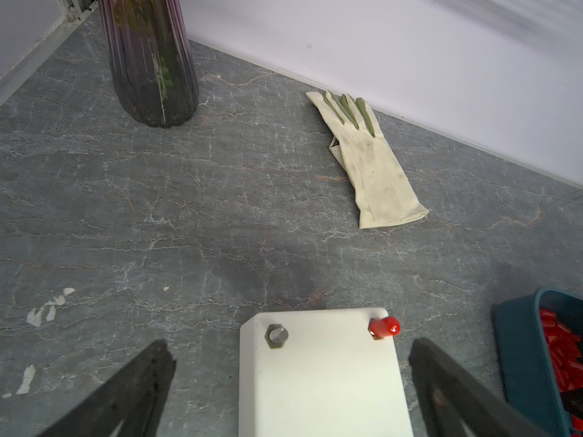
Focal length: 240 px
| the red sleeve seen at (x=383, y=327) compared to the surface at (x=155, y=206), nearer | the red sleeve seen at (x=383, y=327) |
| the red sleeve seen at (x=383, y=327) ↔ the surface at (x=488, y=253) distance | 355 millimetres |
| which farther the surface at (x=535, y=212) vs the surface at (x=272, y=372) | the surface at (x=535, y=212) |
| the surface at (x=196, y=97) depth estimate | 339 millimetres |
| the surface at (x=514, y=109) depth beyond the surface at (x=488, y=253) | 71 millimetres |
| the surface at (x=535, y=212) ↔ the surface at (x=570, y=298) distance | 222 millimetres |
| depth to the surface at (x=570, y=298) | 347 millimetres |
